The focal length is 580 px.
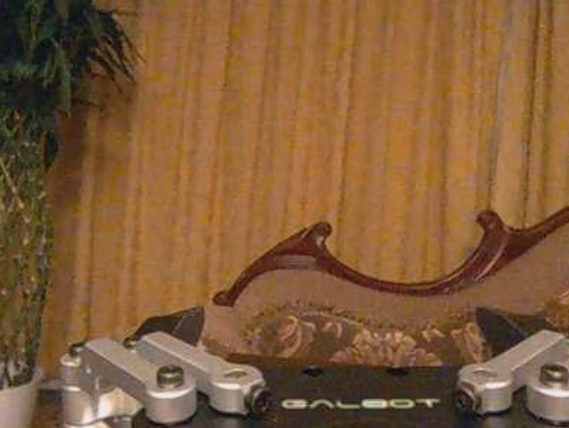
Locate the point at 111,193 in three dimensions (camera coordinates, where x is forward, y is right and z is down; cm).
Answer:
(250.6, -74.2, -9.0)

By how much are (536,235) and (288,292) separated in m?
0.852

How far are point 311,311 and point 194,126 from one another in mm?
1117

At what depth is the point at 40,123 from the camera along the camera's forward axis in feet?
6.108

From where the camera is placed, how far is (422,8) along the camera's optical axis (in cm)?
237.1

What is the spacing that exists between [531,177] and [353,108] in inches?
31.69

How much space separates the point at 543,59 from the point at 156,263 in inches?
73.72

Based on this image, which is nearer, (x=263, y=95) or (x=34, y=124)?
(x=34, y=124)

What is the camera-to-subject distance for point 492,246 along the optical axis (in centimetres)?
192.3

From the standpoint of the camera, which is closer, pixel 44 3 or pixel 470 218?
pixel 44 3

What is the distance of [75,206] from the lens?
8.237 ft

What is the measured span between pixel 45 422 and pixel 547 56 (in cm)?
254.2

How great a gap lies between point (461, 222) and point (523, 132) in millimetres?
462

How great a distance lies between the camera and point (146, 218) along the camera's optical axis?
8.254 feet

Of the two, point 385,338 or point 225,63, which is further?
point 225,63

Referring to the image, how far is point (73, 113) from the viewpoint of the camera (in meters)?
2.468

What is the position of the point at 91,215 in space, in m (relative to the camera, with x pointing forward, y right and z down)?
(2.513, -0.829, 0.004)

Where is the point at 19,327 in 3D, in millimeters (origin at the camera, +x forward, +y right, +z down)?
(1981, -885, 380)

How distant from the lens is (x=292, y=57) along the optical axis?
2.418 meters

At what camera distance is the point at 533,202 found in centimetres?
236.8

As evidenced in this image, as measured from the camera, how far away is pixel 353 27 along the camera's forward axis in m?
2.394
